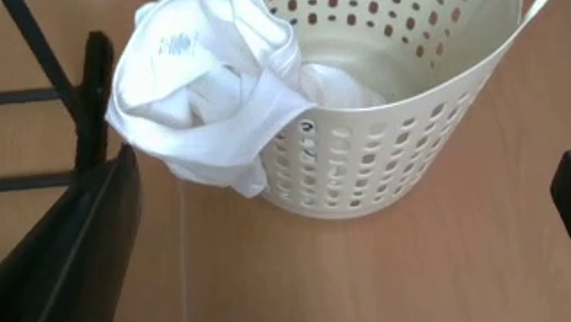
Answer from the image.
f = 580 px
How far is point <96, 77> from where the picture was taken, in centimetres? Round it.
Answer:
about 97 cm
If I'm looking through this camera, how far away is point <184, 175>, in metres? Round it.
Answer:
about 0.56 m
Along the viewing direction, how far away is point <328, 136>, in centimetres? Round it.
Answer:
about 59 cm
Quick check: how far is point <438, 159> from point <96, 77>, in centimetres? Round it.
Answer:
about 57 cm
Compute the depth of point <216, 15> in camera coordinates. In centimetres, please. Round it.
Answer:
about 58 cm
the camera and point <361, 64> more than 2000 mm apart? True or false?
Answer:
false
